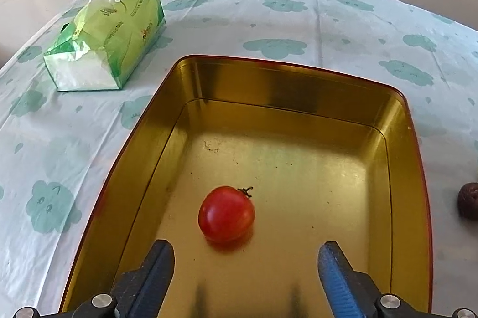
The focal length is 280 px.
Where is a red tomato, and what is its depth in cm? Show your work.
Location: (226, 212)
Edges: (198, 214), (254, 220)
Size in pixels = √((254 - 198)² + (220 - 214)²) = 56 px
True size ≈ 3.3 cm
Distance = focal length × true size / size in pixels = 280 × 3.3 / 56 = 16.5 cm
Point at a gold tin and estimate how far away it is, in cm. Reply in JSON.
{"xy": [284, 90], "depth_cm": 20.6}
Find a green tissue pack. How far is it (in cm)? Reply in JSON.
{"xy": [106, 43], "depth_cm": 22.3}
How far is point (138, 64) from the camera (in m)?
0.277
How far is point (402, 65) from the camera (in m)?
0.279
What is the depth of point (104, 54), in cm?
22.3
